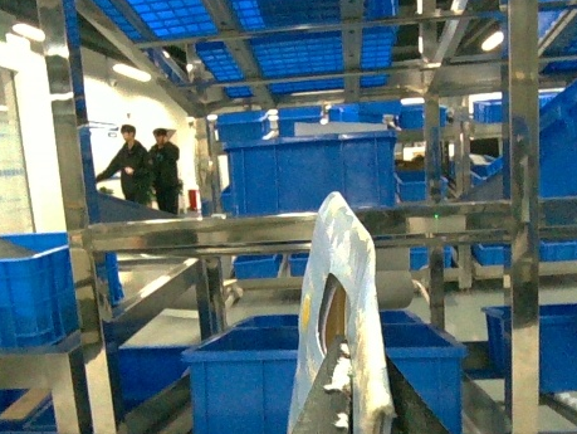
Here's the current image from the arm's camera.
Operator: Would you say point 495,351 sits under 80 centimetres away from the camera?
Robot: nope
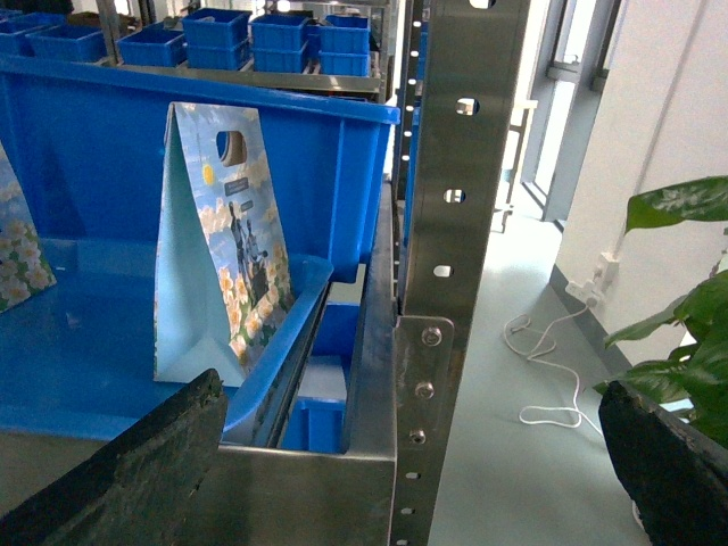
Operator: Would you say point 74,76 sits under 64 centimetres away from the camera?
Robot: yep
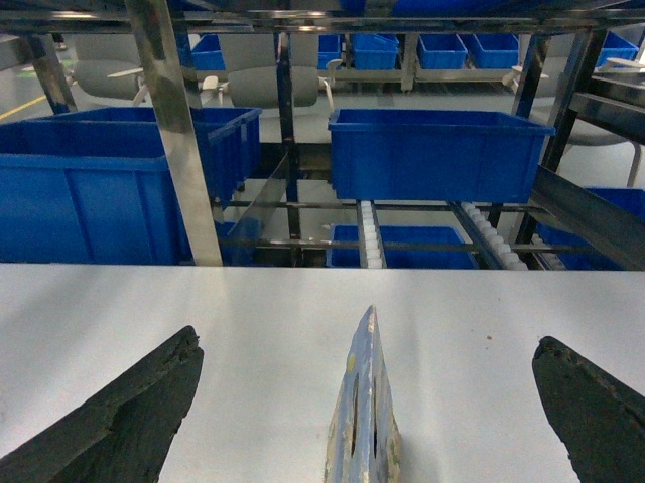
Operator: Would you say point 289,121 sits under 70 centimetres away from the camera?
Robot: nope
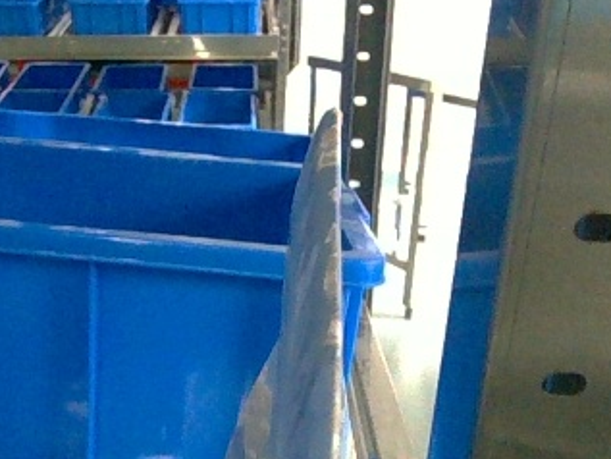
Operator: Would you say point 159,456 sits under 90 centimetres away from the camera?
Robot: yep
